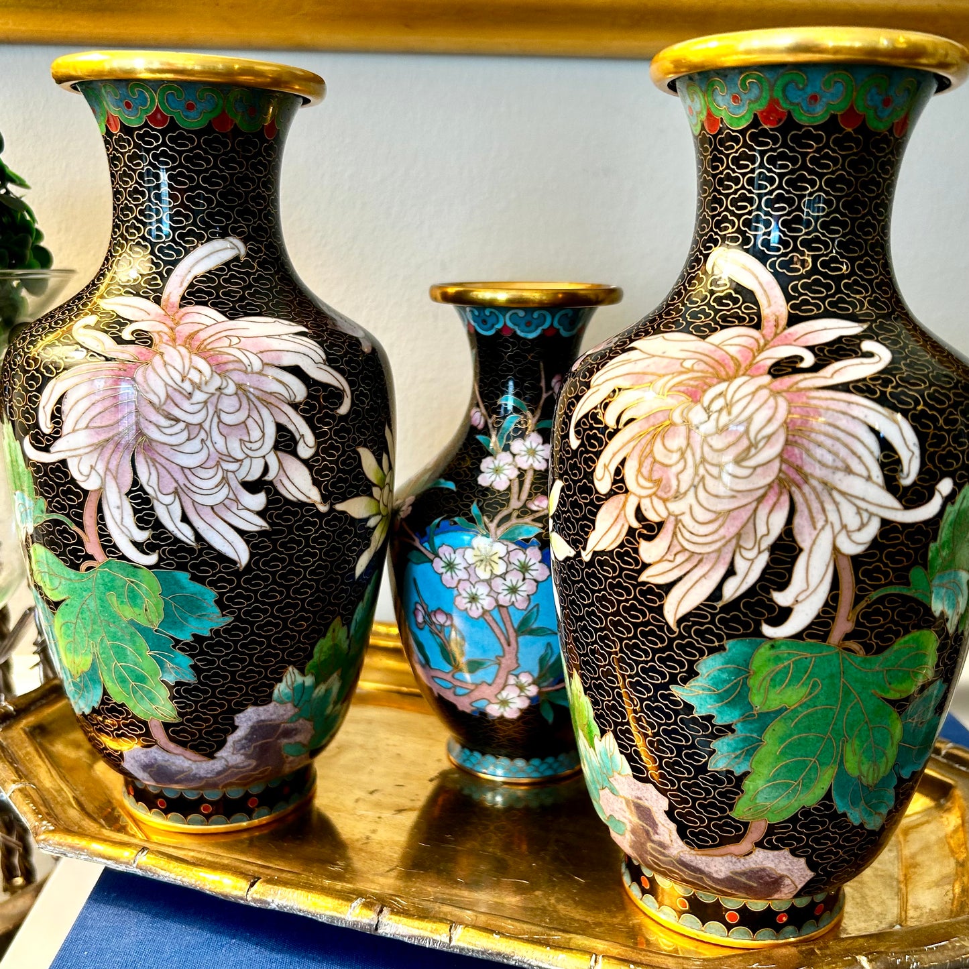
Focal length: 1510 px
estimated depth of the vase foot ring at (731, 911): 47.8 cm
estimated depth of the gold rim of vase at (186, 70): 46.7 cm
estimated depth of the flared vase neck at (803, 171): 43.5 cm
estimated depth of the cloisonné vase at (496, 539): 54.2 cm
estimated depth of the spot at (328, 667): 53.0 cm
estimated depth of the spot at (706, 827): 45.9 cm
